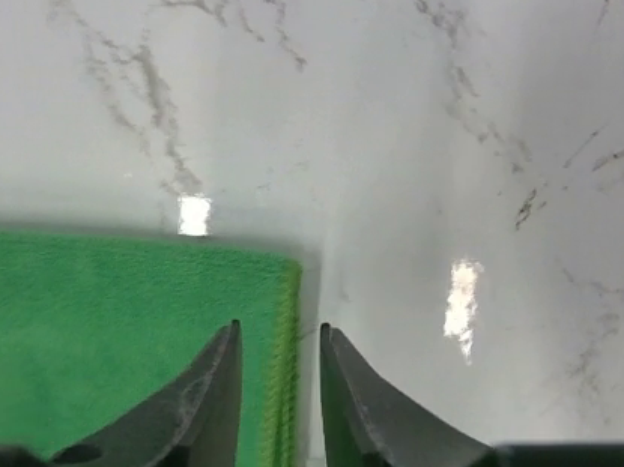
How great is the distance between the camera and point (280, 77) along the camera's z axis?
0.195 meters

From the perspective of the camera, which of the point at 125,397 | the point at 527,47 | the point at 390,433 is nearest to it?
the point at 390,433

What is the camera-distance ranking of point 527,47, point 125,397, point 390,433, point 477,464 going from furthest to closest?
point 125,397 > point 527,47 > point 390,433 > point 477,464

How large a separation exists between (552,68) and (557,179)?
1.32 inches

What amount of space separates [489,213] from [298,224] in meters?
0.062

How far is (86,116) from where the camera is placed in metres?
0.207

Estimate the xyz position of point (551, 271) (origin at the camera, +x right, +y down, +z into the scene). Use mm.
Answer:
(76, 12, 188)

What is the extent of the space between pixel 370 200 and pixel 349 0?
6.3 centimetres

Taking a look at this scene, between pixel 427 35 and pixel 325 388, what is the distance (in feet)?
0.382

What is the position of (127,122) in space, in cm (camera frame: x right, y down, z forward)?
(-6.5, -3.9, 20.5)

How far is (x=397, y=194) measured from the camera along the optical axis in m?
0.193

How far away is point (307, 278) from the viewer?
7.92 inches

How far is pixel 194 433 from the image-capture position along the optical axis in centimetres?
8.1

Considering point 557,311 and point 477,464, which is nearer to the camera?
point 477,464

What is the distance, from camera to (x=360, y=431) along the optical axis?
0.083 metres

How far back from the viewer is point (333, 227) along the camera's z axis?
19.8cm

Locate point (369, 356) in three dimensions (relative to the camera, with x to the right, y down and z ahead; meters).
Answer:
(0.019, 0.042, 0.201)

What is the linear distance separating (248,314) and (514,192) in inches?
3.71

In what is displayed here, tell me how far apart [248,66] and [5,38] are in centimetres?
9.1

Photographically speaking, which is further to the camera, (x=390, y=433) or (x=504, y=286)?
(x=504, y=286)

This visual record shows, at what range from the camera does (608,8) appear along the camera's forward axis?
177mm

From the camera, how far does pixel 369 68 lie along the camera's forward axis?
190mm

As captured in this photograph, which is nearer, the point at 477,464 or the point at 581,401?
the point at 477,464
